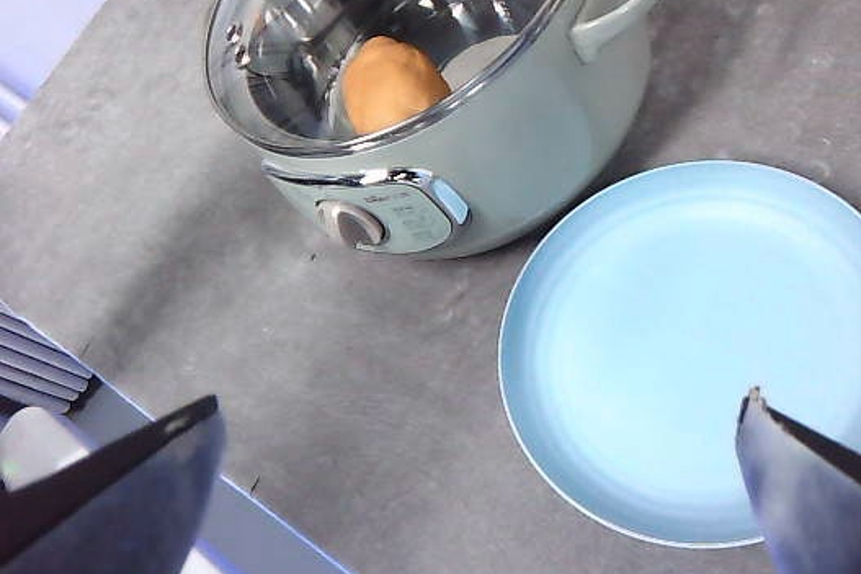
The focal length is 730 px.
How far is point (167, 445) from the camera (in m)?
0.107
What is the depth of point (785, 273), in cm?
38.2
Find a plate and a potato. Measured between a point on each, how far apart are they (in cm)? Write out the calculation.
Plate: at (709, 349), depth ≈ 38.2 cm
Potato: at (392, 80), depth ≈ 41.3 cm
Gap in the image plane ≈ 22.3 cm
Depth gap = 41.3 - 38.2 = 3.1 cm
Straight-line distance = √(gap in the image plane² + depth gap²) = √(22.3² + 3.1²) = 22.5 cm
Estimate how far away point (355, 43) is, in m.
0.516
